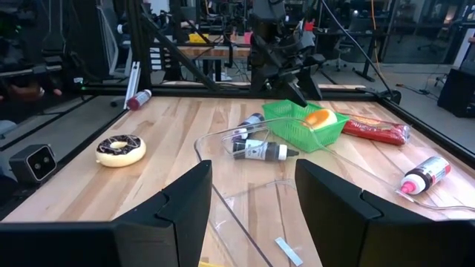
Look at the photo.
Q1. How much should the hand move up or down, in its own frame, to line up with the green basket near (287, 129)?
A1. For the arm to point straight at the green basket near (287, 129), its up/down shift in the gripper frame is 11.3 cm down.

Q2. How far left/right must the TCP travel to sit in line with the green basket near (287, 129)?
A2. The left/right gap between the gripper fingers and the green basket near (287, 129) measures 9.2 cm right.

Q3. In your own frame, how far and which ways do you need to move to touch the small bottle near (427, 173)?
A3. The TCP reaches the small bottle near (427, 173) after a tool-frame translation of 28.0 cm right, 13.3 cm down and 22.1 cm forward.

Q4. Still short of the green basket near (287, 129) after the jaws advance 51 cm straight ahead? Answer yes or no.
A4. No

